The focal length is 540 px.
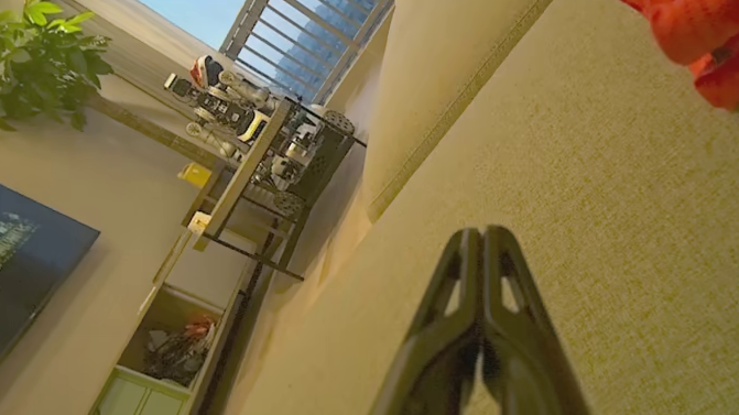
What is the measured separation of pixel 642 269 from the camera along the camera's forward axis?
7.81 inches

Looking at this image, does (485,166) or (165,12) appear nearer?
(485,166)

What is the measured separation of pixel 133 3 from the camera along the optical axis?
3.893 metres

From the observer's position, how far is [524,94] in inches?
14.22

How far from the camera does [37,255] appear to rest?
2916 mm

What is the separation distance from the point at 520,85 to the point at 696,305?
0.763 feet

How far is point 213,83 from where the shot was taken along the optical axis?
324.2cm

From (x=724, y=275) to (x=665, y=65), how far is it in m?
0.112

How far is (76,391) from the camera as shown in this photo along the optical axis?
269.3cm

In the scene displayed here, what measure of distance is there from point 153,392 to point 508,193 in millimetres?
2637

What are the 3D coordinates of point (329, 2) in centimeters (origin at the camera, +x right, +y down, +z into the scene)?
(-27.2, -142.7, 381.2)

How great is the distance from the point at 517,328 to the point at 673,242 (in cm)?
14.3

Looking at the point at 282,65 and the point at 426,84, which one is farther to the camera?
the point at 282,65

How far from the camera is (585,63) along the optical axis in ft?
0.989

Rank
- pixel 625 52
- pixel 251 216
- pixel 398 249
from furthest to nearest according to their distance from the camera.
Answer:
pixel 251 216, pixel 398 249, pixel 625 52

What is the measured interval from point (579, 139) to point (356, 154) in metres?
2.558

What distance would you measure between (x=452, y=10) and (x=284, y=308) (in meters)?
1.850

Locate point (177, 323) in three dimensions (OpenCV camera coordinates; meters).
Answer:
(-0.882, 0.539, 2.862)

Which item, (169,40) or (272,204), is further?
(169,40)

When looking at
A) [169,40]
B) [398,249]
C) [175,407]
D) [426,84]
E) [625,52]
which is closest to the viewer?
[625,52]

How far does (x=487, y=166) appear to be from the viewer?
1.167 ft

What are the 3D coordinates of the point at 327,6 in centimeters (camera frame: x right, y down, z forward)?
(-28.7, -140.6, 382.4)

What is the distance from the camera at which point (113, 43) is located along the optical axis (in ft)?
12.583
